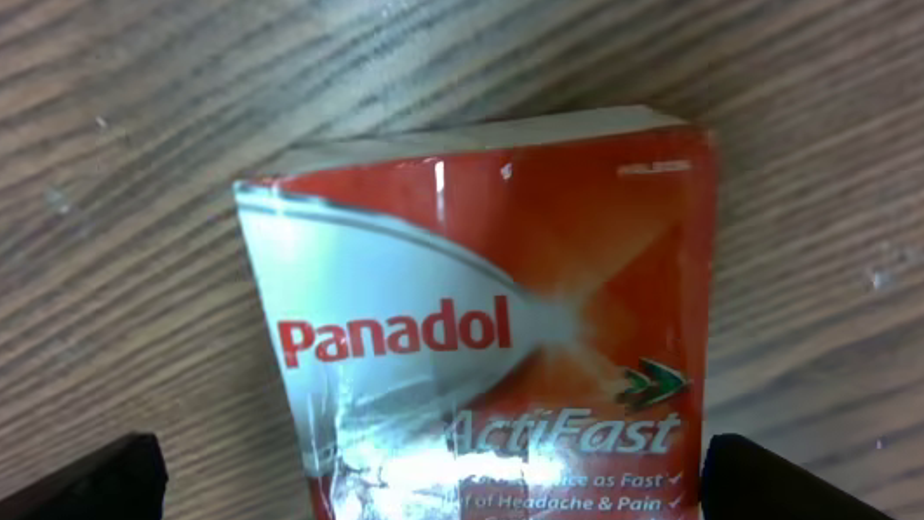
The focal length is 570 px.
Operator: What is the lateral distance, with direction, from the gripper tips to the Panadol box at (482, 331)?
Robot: Right by 0.4 inches.
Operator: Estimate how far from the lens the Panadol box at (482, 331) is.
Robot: Around 3.5 inches.
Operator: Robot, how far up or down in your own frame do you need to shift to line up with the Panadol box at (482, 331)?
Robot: Up by 0.9 inches.
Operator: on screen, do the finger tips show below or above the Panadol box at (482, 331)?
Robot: Below.
